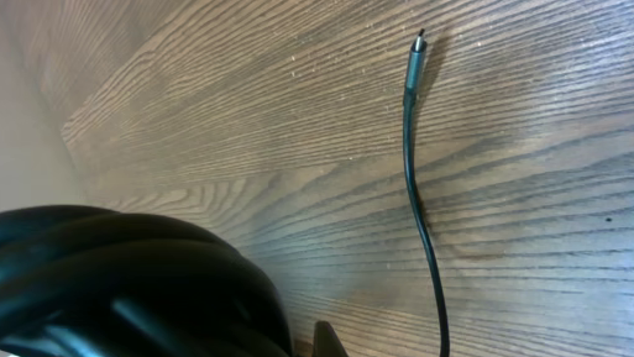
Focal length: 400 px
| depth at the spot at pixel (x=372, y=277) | 31 cm |
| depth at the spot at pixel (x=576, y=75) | 17 cm |
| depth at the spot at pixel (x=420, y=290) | 28 cm |
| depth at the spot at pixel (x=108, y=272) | 7 cm |
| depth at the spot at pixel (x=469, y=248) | 24 cm |
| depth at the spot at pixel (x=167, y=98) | 43 cm |
